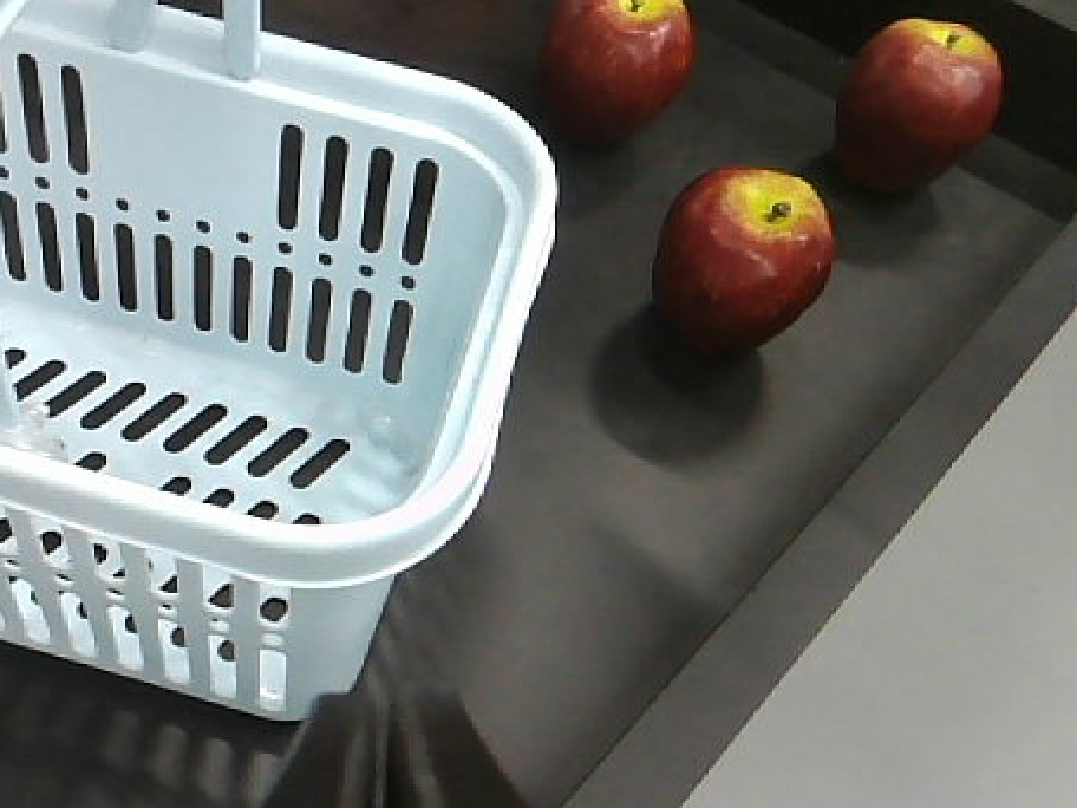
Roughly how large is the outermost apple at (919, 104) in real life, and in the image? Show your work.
Real size ≈ 8.4 cm
Endpoints: (911, 190), (927, 19)
Size in pixels = √((927 − 911)² + (190 − 19)²) = 172 px
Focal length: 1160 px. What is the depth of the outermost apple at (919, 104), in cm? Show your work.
Distance = focal length × real size / size in pixels = 1160 × 8.4 / 172 = 56.7 cm
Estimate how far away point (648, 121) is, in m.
0.603
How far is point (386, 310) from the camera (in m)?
0.448
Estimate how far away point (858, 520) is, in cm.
39.8
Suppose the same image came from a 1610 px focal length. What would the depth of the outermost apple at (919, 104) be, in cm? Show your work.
Distance = focal length × real size / size in pixels = 1610 × 8.4 / 172 = 78.6 cm
